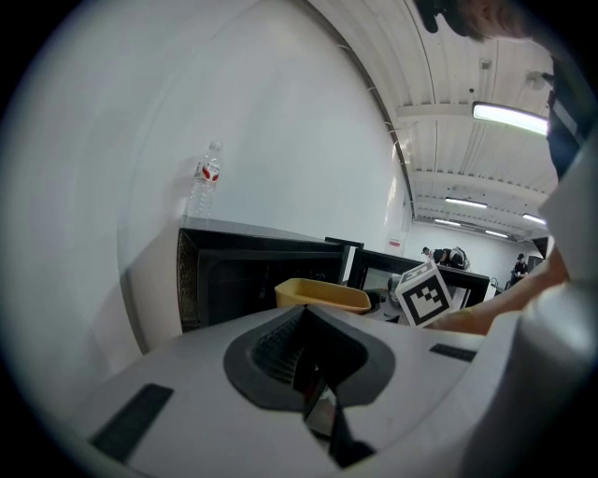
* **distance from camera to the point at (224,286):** 42 cm
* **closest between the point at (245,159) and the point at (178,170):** the point at (178,170)
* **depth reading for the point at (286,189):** 62 cm
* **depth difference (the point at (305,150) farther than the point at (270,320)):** 57 cm
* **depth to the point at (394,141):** 179 cm
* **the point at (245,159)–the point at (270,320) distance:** 55 cm
